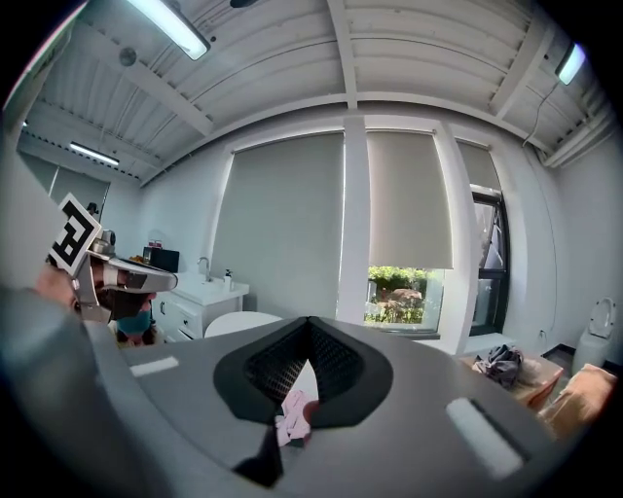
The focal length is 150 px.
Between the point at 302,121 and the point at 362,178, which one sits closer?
the point at 362,178

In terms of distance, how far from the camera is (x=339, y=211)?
1.283 m

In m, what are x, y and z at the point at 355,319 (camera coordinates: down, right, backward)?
(0.536, 0.334, -0.996)

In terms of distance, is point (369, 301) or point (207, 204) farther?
point (207, 204)

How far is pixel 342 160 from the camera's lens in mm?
1331

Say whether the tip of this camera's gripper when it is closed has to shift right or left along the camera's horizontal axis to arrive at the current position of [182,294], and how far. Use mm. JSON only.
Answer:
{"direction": "left", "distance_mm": 938}

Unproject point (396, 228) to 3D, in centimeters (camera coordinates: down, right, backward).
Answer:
(-16.2, 73.4, -114.6)

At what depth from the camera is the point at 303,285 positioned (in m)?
1.292

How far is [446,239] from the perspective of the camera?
1.012 metres

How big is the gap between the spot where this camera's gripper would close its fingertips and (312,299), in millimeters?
1219

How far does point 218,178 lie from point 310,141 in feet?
4.010

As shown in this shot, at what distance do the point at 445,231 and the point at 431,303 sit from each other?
717 millimetres

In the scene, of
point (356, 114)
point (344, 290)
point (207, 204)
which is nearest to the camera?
point (344, 290)

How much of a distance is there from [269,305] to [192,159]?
2640 millimetres

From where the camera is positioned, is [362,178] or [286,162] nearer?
[362,178]

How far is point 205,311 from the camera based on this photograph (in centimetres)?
84.3

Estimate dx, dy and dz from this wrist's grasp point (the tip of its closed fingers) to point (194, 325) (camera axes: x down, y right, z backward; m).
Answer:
(0.507, -0.823, -0.708)

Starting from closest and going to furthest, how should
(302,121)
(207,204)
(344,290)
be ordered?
(344,290) → (302,121) → (207,204)

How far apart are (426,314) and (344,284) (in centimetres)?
99.5

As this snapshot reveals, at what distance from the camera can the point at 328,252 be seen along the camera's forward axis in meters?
1.269

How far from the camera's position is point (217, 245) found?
1.614 meters

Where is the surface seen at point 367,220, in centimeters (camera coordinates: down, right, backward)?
(-20.1, 42.8, -105.6)

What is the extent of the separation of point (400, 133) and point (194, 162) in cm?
289.5

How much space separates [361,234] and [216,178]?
1.827 metres

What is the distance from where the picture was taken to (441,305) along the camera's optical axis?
42.89 inches

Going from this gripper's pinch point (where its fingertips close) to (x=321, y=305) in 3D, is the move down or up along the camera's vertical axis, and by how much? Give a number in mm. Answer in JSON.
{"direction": "down", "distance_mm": 462}

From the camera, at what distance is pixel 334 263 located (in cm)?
124.5
